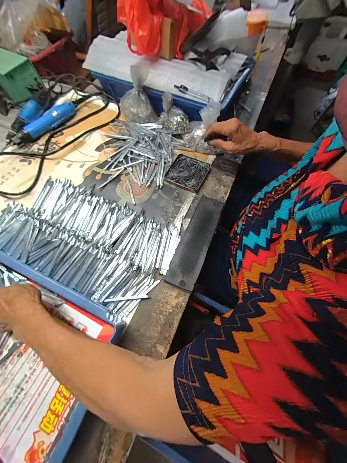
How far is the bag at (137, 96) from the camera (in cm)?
45.4
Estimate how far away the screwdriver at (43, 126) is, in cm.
49.1
